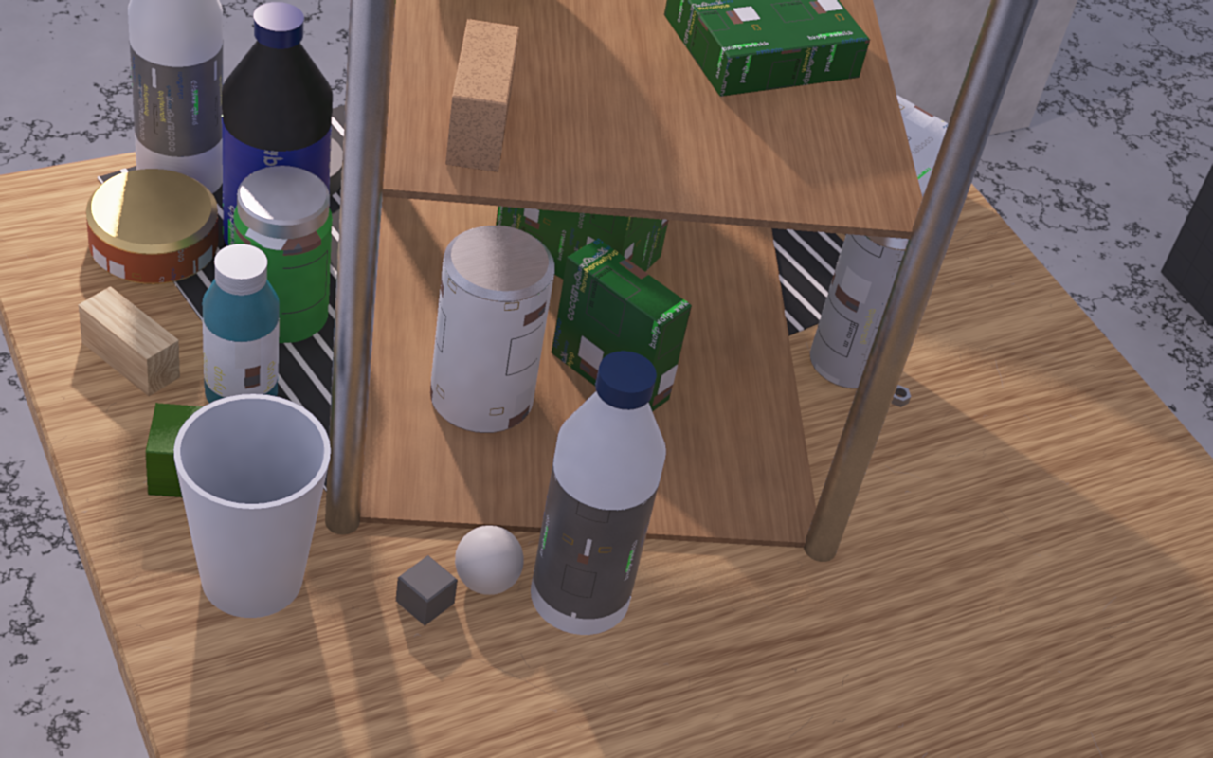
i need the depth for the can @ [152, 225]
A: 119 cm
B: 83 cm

A: 119 cm

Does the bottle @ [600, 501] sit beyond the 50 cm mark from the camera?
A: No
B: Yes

B: Yes

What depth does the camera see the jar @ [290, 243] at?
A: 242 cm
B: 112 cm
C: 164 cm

B: 112 cm

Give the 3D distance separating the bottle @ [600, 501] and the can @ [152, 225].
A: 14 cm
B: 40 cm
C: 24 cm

B: 40 cm

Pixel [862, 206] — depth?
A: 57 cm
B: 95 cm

B: 95 cm

